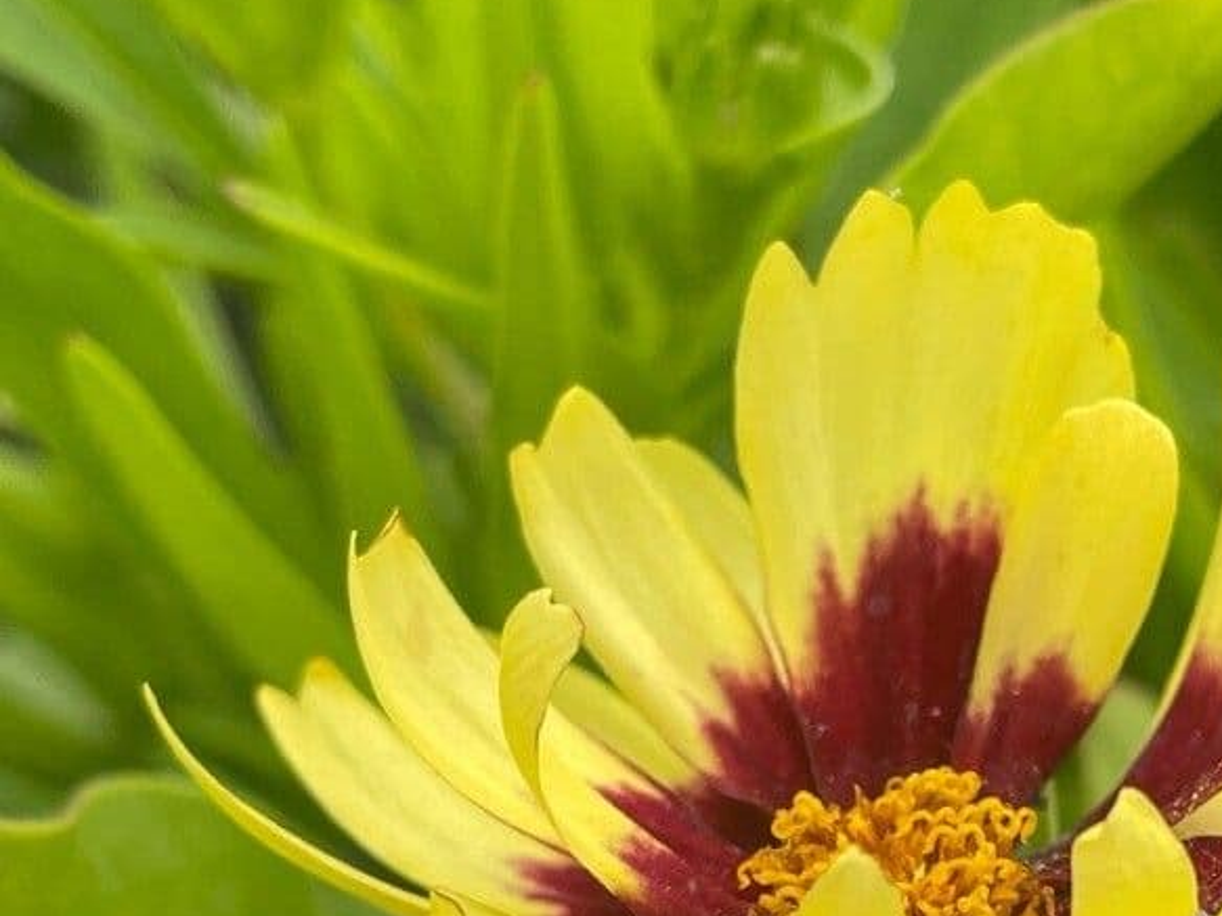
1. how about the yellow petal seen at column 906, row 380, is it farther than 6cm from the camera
yes
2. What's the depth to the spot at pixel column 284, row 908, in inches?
6.1
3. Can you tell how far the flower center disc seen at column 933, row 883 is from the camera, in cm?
13.8
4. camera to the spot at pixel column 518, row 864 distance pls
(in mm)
136
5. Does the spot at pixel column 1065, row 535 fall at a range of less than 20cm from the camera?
yes
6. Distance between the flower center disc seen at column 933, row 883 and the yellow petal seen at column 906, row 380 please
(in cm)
1.8
